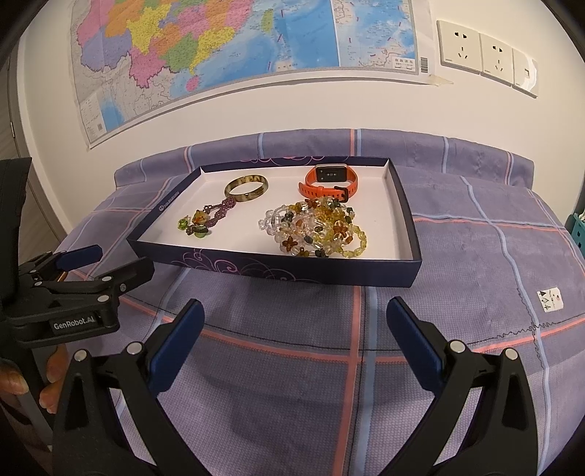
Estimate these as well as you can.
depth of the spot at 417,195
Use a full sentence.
The spot at 417,195 has a depth from the camera of 25.0 centimetres.
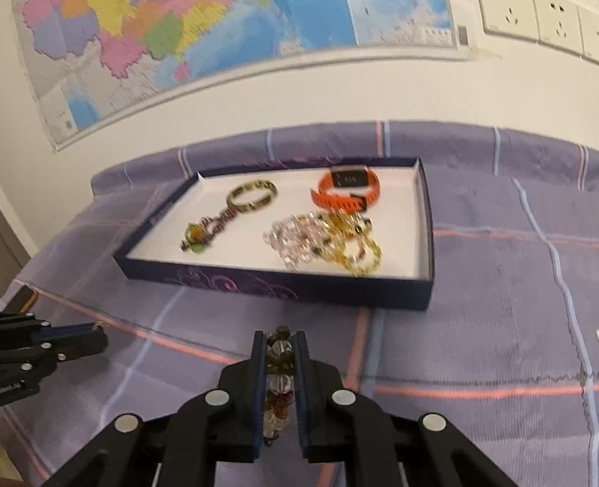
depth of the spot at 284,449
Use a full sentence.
The spot at 284,449 has a depth from the camera of 13.3 centimetres.
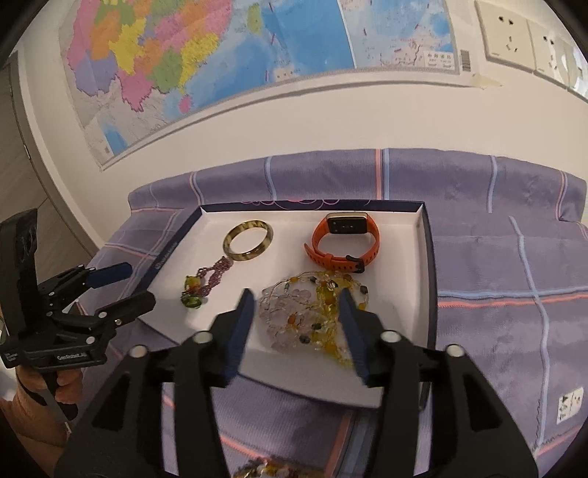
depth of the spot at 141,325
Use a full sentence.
The spot at 141,325 has a depth from the camera of 21.2 centimetres.
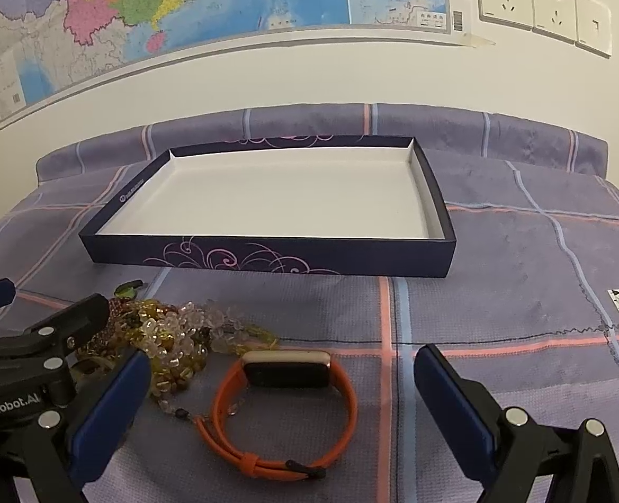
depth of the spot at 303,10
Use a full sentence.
The spot at 303,10 has a depth from the camera of 33.9 centimetres.
